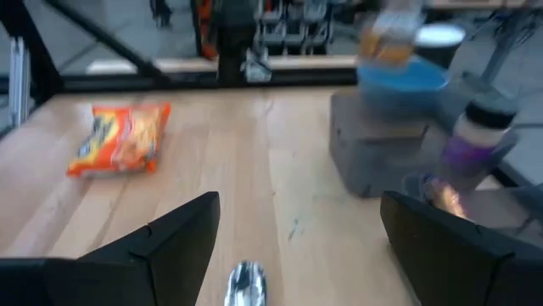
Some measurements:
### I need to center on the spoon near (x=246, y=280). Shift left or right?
left

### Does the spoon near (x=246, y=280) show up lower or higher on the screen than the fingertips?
lower

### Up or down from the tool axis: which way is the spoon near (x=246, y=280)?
down

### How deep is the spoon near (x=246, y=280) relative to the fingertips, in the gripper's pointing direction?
approximately 9 cm

